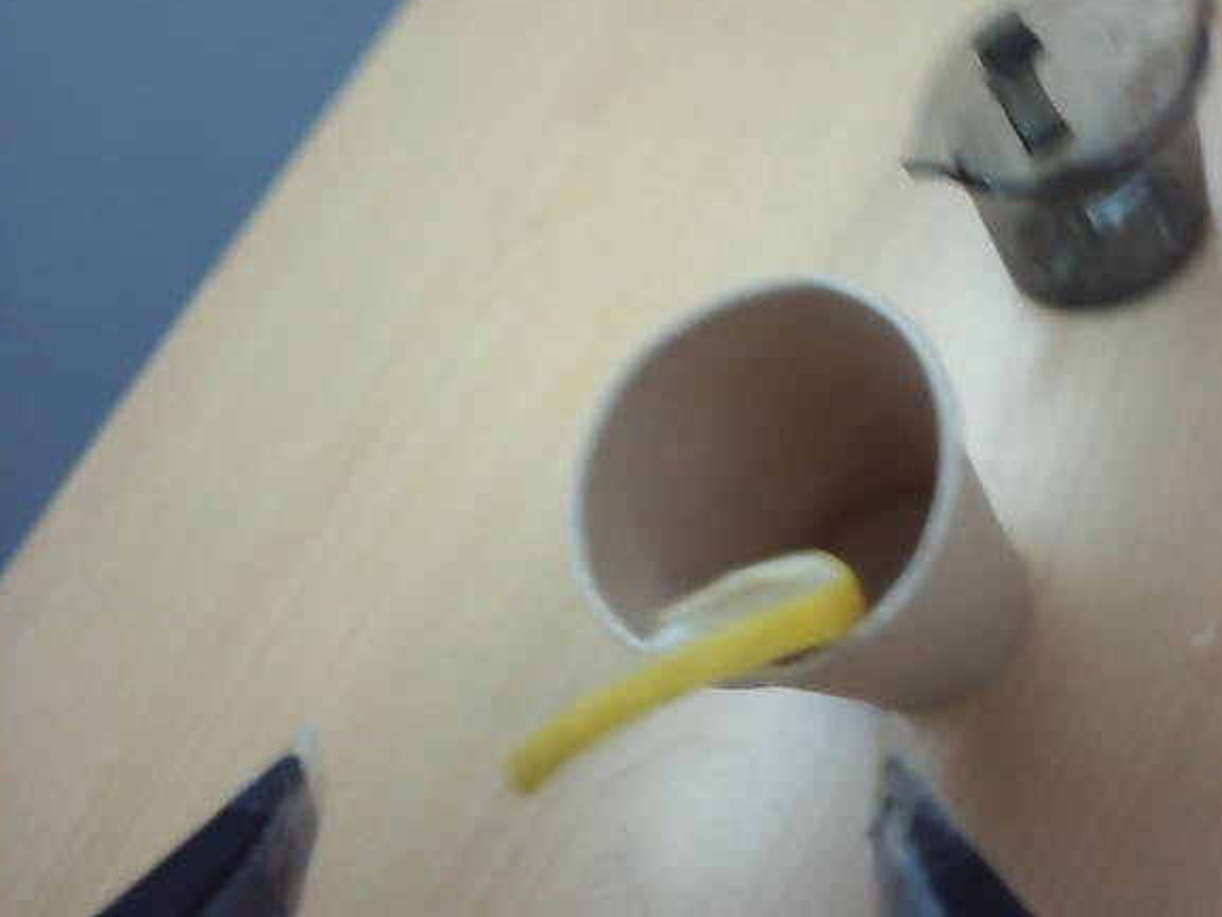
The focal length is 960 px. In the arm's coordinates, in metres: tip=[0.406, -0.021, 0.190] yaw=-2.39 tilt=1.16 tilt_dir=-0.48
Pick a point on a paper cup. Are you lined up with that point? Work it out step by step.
Paper cup: pixel (784, 420)
Going straight down, the gripper lands at: (1056, 909)
Offset right in the image ≈ -0.024 m
Offset up in the image ≈ 0.092 m
Image right, in the arm's axes = (cos(yaw), sin(yaw)) = (cos(-2.39), sin(-2.39)) = (-0.731, -0.683)
Image up, in the arm's axes = (-sin(yaw), cos(yaw)) = (0.683, -0.731)
Move = offset right * image right + offset up * image up = -0.024 * (-0.731, -0.683) + 0.092 * (0.683, -0.731) = (0.080, -0.051) m
Goal = tip + move = (0.406, -0.021) + (0.080, -0.051) = (0.486, -0.072) m
Distance to move = sqrt(0.080^2 + (-0.051)^2) = 0.095 m
Lined up (within 0.02 m)? 0.095 >= 0.02, so no
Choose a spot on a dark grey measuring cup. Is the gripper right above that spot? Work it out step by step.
Dark grey measuring cup: pixel (1057, 106)
Going straight down, the gripper lands at: (1056, 909)
Offset right in the image ≈ 0.041 m
Offset up in the image ≈ 0.178 m
Image right, in the arm's axes = (cos(yaw), sin(yaw)) = (cos(-2.39), sin(-2.39)) = (-0.731, -0.683)
Image up, in the arm's axes = (-sin(yaw), cos(yaw)) = (0.683, -0.731)
Move = offset right * image right + offset up * image up = 0.041 * (-0.731, -0.683) + 0.178 * (0.683, -0.731) = (0.092, -0.158) m
Goal = tip + move = (0.406, -0.021) + (0.092, -0.158) = (0.498, -0.179) m
Distance to move = sqrt(0.092^2 + (-0.158)^2) = 0.183 m
Lined up (within 0.02 m)? 0.183 >= 0.02, so no
